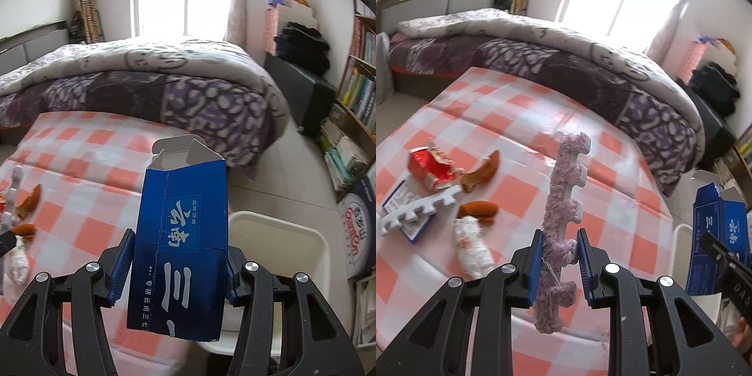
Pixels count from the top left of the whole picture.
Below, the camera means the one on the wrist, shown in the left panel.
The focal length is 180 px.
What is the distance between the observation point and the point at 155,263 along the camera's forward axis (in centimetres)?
9.2

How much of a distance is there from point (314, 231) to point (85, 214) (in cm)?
41.3

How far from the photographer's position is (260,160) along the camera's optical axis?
0.781m

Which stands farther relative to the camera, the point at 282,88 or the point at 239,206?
the point at 282,88

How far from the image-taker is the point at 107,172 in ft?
1.033

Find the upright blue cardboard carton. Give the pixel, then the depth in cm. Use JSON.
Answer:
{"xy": [179, 232], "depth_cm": 9.7}

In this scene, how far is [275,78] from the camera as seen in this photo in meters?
1.354

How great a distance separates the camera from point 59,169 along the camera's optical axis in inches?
12.34

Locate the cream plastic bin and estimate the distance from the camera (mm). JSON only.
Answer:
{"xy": [289, 240], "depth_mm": 289}

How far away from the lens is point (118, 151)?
0.352m

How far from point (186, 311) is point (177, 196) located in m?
0.066

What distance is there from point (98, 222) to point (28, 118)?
730 mm

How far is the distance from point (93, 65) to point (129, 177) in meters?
0.499

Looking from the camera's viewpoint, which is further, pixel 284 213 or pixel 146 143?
pixel 284 213

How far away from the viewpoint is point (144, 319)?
77 mm

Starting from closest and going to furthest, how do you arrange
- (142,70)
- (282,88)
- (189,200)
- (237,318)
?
1. (189,200)
2. (237,318)
3. (142,70)
4. (282,88)

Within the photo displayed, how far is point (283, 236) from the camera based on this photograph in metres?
0.287

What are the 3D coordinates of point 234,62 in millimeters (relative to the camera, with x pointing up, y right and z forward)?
(368, 145, 418)

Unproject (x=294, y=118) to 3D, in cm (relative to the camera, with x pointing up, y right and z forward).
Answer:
(48.6, 76.5, 102.8)
